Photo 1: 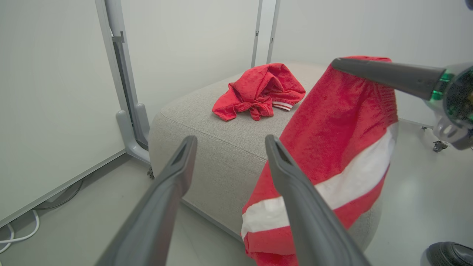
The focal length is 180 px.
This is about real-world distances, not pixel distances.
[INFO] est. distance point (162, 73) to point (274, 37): 93.1 cm
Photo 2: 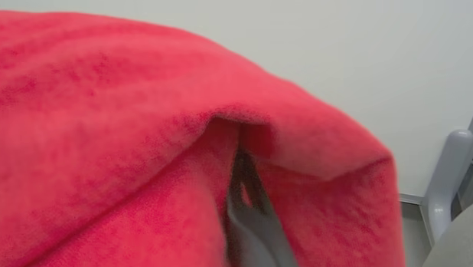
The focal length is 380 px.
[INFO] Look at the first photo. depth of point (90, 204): 57.6 cm
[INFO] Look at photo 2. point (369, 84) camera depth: 64.6 cm
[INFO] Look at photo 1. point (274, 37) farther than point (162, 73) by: 56.1 cm
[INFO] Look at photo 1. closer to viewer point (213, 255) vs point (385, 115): point (385, 115)
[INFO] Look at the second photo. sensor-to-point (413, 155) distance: 69.9 cm
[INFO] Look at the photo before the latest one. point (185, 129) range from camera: 41.3 cm
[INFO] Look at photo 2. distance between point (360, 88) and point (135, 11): 42.2 cm
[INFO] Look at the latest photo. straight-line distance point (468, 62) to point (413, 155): 18.9 cm
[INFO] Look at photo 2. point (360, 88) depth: 65.2 cm
